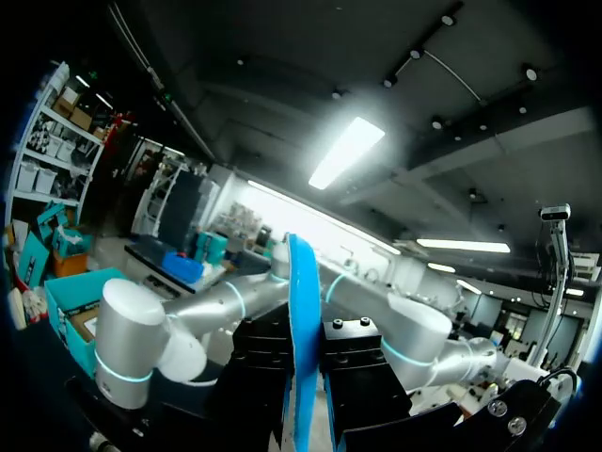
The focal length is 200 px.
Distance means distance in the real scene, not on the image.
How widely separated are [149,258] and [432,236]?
16.571 ft

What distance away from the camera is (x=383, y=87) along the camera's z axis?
172.7 centimetres

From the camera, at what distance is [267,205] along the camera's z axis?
527.3 centimetres

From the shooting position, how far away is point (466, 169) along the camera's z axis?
81.36 inches

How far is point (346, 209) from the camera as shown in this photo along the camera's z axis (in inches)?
206.07

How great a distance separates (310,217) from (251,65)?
3.97 meters

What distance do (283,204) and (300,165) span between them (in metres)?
1.28

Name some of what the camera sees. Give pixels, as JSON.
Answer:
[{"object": "insole", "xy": [303, 311]}]

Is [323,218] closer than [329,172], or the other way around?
[329,172]

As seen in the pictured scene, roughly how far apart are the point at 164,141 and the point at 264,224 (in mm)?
3726

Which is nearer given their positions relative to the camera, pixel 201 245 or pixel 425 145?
pixel 201 245

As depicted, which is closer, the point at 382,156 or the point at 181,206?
the point at 181,206

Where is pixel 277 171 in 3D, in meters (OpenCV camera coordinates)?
(-0.801, -1.626, 5.233)

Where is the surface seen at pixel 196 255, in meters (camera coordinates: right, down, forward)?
(-1.157, 0.254, 1.853)

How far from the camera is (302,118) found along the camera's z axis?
2.90m

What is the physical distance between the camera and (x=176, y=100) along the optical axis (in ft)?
9.22

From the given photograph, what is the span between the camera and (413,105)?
67.97 inches

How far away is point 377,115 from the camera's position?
2190 mm
